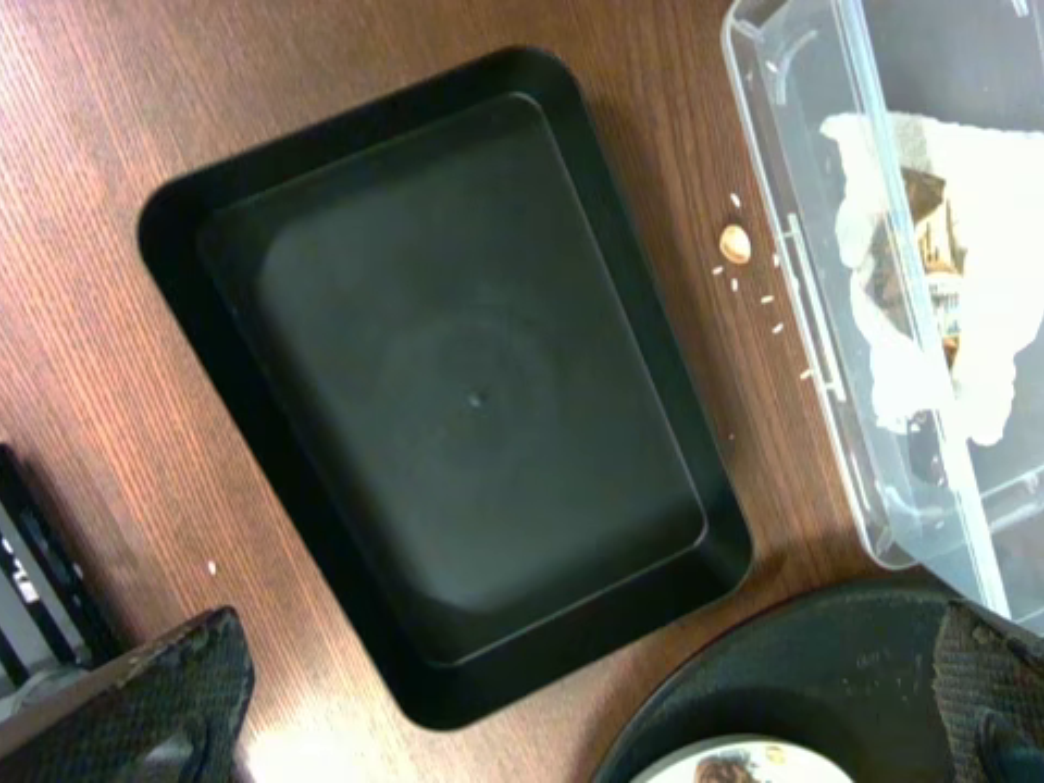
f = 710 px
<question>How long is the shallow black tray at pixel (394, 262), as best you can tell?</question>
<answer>28.1 centimetres</answer>
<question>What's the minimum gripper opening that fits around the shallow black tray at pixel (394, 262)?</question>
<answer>19.8 centimetres</answer>
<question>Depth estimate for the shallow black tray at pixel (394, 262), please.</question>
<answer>32.8 centimetres</answer>
